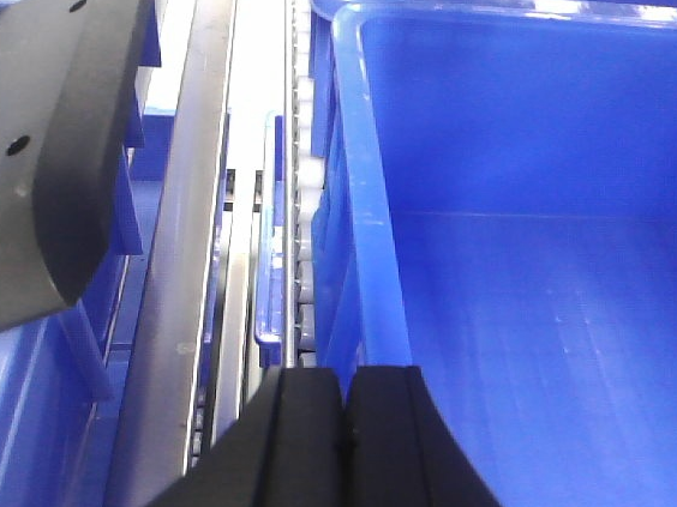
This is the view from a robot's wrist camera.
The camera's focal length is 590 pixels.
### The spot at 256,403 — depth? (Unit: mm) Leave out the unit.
101

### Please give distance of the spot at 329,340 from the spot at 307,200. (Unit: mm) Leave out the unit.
163

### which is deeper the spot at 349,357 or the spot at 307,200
spot at 307,200

